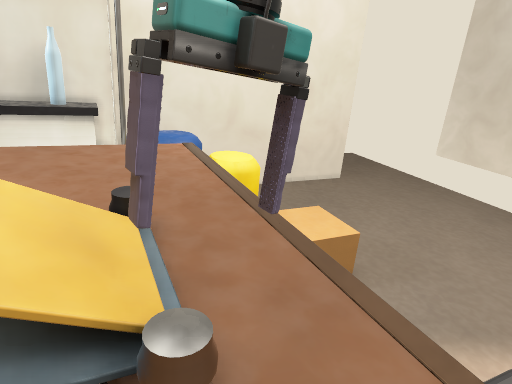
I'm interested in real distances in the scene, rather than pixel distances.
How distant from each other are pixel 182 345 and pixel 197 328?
16 mm

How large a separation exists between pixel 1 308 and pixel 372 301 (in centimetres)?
29.8

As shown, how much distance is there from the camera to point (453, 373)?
0.27 meters

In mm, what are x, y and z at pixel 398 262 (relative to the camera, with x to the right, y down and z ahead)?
(845, 418, 2071)

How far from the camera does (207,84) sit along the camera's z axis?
2726 millimetres

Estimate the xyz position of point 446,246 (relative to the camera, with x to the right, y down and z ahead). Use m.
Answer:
(1.266, 0.362, 2.322)

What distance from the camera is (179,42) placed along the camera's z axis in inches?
9.35

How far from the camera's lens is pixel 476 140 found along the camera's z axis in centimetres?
456.8

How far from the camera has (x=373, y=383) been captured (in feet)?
0.83

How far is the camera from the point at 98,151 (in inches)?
30.92

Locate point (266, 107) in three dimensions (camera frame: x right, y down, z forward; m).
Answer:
(0.090, -0.727, 3.006)

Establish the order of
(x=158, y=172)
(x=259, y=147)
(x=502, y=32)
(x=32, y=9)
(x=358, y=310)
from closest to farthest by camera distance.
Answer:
(x=358, y=310), (x=158, y=172), (x=32, y=9), (x=259, y=147), (x=502, y=32)

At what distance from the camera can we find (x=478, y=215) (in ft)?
9.57

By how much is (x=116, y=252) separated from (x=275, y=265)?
168 millimetres

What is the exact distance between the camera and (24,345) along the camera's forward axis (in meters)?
0.25

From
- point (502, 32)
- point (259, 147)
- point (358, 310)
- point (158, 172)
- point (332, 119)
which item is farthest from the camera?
point (502, 32)

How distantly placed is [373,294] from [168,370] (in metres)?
0.23

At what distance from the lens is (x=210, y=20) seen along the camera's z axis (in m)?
0.24

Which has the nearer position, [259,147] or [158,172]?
[158,172]

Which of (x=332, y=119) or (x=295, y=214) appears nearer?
(x=295, y=214)

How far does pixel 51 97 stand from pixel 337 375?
182.5cm

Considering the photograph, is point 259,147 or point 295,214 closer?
point 295,214

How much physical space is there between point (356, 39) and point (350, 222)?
171.7 cm
